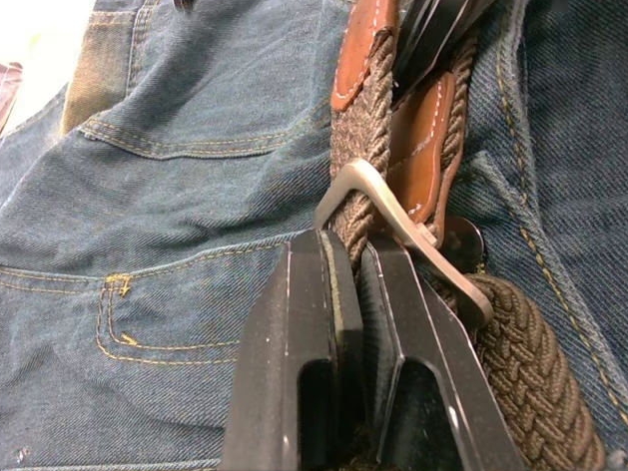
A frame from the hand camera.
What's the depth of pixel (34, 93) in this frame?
~0.423 m.
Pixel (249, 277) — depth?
~0.146 m.
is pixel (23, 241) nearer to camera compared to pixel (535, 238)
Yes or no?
No.
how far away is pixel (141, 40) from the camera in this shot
~0.249 m.
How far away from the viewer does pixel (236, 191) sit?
~0.175 m.
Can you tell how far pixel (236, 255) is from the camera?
~0.153 m.
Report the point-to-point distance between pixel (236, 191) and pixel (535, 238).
~0.121 m.
